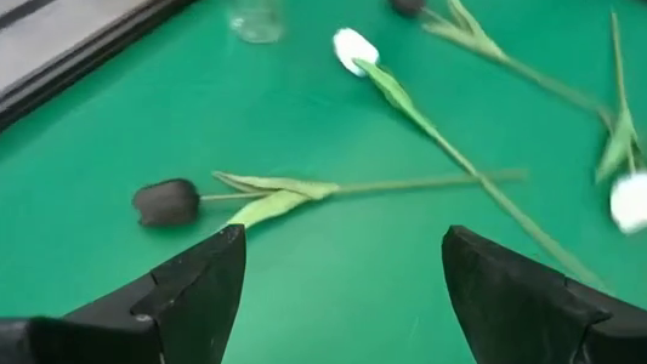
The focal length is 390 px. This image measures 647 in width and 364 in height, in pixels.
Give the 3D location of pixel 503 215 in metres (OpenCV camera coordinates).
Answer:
(0.162, 0.030, 0.360)

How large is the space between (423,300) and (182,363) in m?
0.275

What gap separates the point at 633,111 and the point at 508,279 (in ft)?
1.638

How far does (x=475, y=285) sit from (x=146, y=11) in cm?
42.8

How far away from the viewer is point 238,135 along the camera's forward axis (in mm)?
361

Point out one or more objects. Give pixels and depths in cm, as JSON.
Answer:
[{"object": "black tulip", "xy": [168, 200], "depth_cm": 29.0}]

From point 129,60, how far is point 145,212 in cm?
18.6

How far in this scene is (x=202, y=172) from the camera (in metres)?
0.337

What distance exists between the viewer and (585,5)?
1.786 ft

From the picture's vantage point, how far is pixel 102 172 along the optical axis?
0.323m

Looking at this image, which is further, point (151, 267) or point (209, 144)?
point (209, 144)

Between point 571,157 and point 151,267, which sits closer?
point 151,267

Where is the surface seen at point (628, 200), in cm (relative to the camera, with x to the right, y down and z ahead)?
(27.2, 1.7, 35.8)

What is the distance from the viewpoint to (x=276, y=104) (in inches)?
15.10

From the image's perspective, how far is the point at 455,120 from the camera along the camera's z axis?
407 millimetres

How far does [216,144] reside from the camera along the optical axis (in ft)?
1.157

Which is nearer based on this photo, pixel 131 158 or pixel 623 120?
pixel 131 158

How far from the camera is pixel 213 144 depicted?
35.2cm
